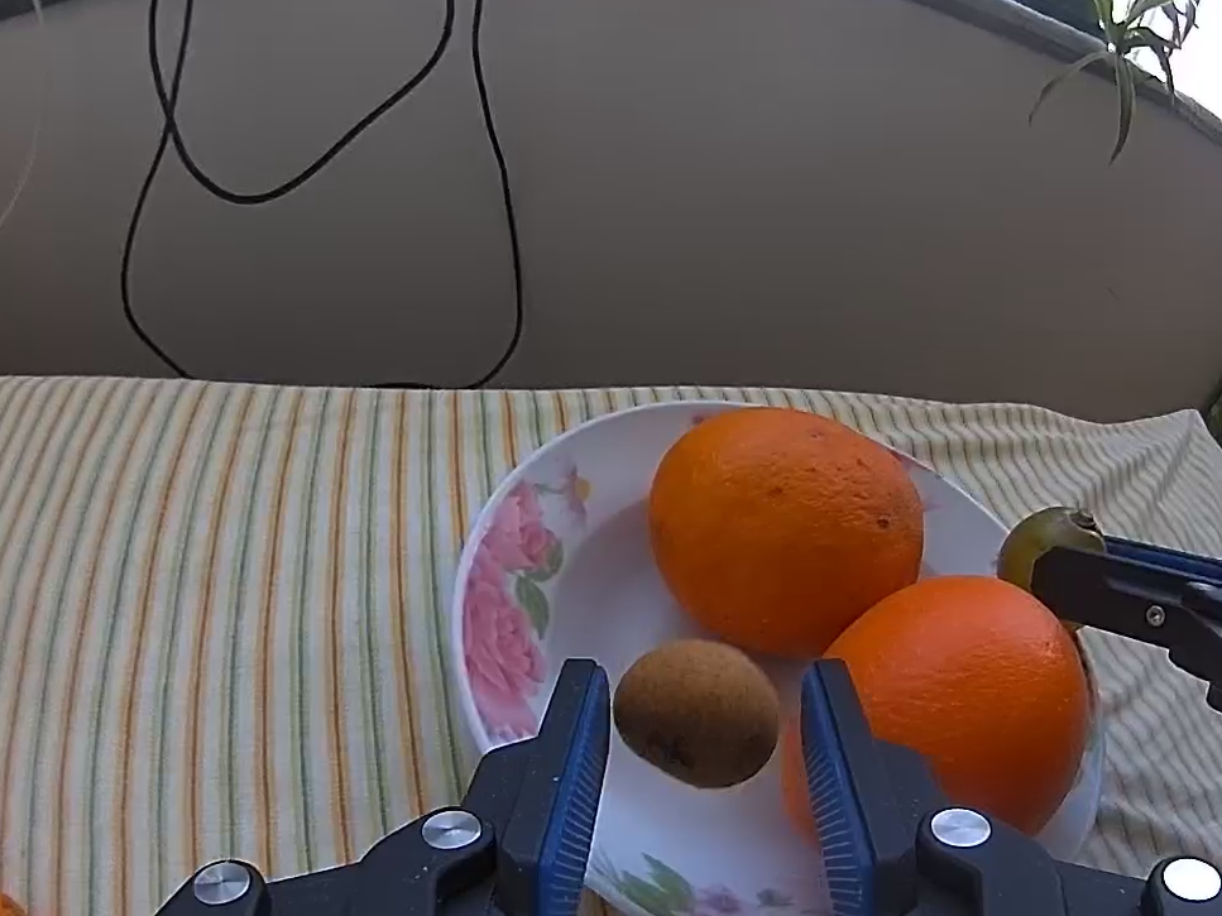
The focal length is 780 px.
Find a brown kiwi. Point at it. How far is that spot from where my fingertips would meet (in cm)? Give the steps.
Where the fingertips would meet: at (703, 686), depth ≈ 13.1 cm
Brown kiwi: at (699, 711), depth ≈ 10.9 cm
Ahead = object depth − fingertip depth = 10.9 − 13.1 = -2.2 cm
Right of the fingertips ≈ -0.1 cm
Down from the fingertips ≈ -0.2 cm
Straight-line distance = √(ahead² + right² + down²) = √((-2.2)² + (-0.1)² + (-0.2)²) = 2.2 cm
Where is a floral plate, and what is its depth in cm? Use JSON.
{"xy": [520, 528], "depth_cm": 19.5}
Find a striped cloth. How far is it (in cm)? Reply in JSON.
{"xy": [90, 604], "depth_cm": 16.3}
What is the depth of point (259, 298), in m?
0.398
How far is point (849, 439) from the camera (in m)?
0.200
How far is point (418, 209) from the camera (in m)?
0.397
